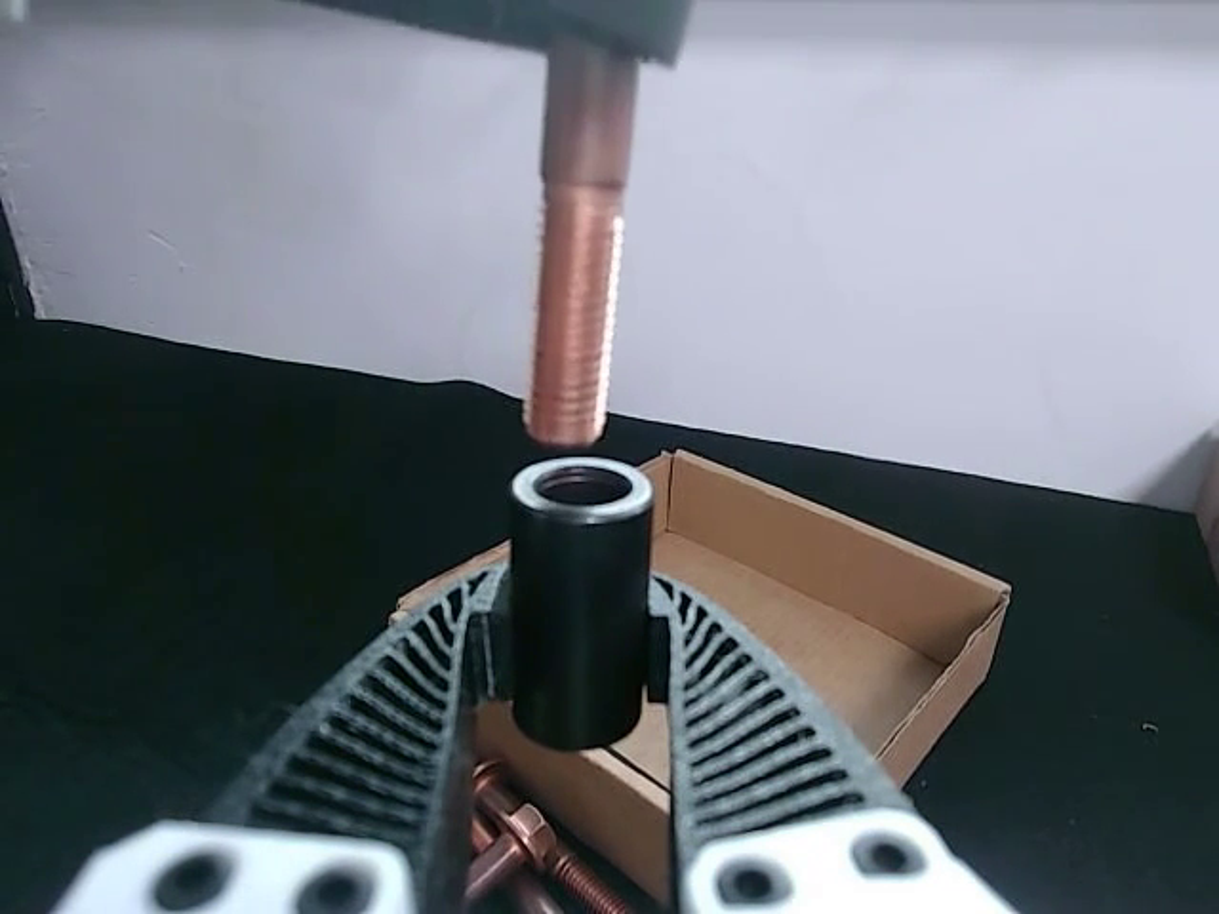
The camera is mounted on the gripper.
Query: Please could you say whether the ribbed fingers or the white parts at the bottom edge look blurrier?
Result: The white parts
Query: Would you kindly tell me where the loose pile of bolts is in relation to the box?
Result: The loose bolts are lying next to the box, on its near side.
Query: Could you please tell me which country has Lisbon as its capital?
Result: Lisbon is the capital of Portugal.
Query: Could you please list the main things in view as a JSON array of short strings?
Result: ["black cylindrical sleeve", "copper-coloured threaded bolt", "copper-coloured bolts", "open cardboard box", "ribbed gripper fingers", "black cloth", "pale wall"]
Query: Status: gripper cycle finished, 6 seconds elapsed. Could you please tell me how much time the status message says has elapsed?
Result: The status message says 6 seconds have elapsed.
Query: Camera-to-short black cylindrical sleeve at [579, 553] range? Report lengths in inches. Just the number.
Result: 4
